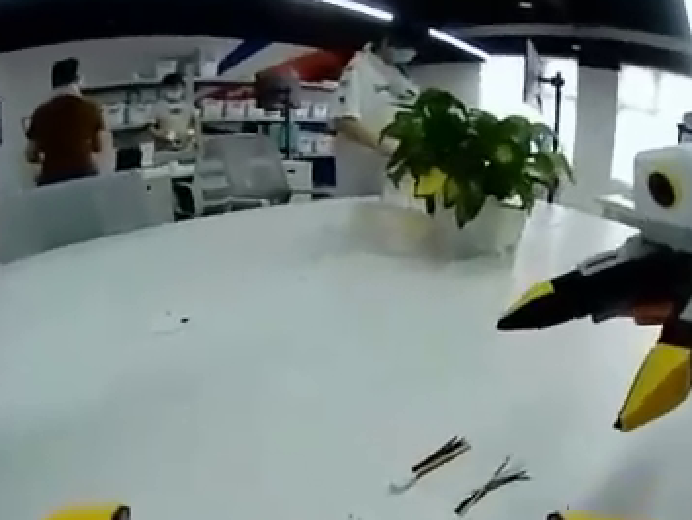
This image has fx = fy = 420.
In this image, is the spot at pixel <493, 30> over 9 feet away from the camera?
yes
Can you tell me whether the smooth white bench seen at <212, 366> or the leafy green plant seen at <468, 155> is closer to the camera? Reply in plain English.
For the smooth white bench seen at <212, 366> versus the leafy green plant seen at <468, 155>, closer to the camera is the smooth white bench.
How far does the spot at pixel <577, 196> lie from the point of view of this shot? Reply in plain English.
The distance between the lens and the spot at pixel <577, 196> is 15.4 feet.
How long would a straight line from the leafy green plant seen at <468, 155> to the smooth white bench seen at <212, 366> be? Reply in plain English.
Measured point to point, the leafy green plant seen at <468, 155> and the smooth white bench seen at <212, 366> are 1.9 feet apart.
